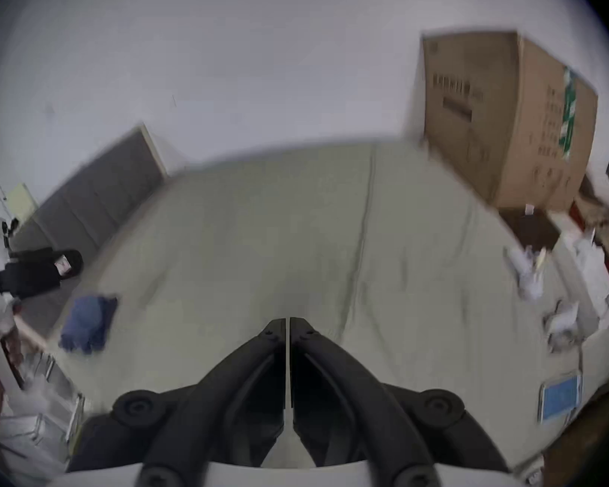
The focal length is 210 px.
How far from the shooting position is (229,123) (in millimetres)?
920

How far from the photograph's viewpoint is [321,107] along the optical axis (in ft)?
2.80

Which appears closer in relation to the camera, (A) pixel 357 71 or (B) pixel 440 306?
(B) pixel 440 306

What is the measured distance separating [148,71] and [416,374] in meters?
1.53

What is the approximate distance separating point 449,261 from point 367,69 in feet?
2.79

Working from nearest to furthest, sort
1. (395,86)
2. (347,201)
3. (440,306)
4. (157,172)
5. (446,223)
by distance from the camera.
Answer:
(440,306) → (446,223) → (347,201) → (395,86) → (157,172)

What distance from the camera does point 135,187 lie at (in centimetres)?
87.2

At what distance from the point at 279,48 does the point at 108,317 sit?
1.17 m

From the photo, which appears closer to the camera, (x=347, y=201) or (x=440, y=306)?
(x=440, y=306)

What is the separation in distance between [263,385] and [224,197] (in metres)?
0.74

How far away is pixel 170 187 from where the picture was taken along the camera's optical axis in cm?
93.6

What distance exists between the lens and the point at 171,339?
0.36 metres

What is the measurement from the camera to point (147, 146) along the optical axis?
3.052 ft

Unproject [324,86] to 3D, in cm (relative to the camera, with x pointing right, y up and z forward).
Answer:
(10.6, 69.5, 77.8)

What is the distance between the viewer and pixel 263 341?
0.296 ft

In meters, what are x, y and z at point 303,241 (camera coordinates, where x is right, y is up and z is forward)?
(-0.002, 0.005, 0.502)

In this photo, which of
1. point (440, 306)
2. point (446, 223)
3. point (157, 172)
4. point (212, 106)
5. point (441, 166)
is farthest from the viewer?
point (157, 172)

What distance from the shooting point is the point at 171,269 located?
50.3 cm

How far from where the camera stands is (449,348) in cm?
27.7

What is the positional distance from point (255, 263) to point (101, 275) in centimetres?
63.8

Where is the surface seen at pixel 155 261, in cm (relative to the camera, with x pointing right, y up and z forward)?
(-44.7, -5.9, 53.7)

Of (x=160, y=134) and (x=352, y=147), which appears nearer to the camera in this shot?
(x=352, y=147)

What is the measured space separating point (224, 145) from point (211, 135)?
9.3cm
